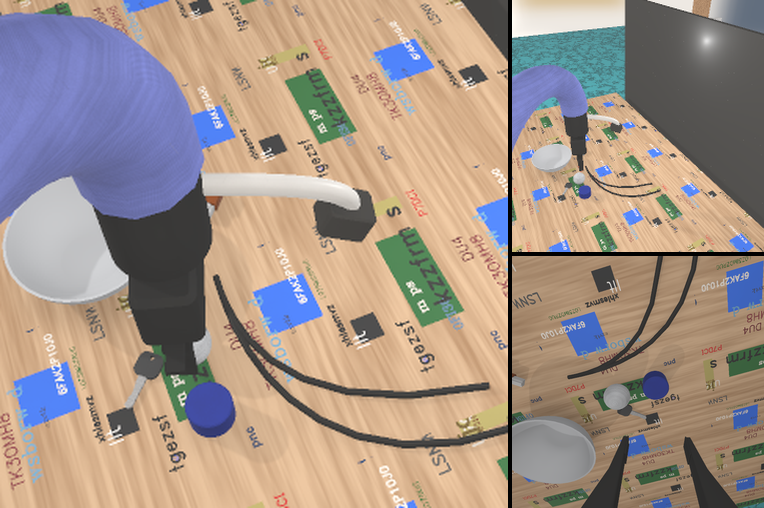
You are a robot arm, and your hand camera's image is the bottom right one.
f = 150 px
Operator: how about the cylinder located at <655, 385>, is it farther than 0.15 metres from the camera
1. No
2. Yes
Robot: 2. Yes
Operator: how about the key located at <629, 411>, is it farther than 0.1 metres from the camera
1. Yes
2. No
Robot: 1. Yes
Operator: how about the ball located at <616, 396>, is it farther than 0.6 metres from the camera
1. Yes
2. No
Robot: 2. No
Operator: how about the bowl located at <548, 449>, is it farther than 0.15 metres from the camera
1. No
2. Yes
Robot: 2. Yes
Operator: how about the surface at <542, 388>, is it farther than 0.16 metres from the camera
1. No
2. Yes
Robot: 2. Yes
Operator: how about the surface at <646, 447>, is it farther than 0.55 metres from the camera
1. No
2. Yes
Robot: 1. No
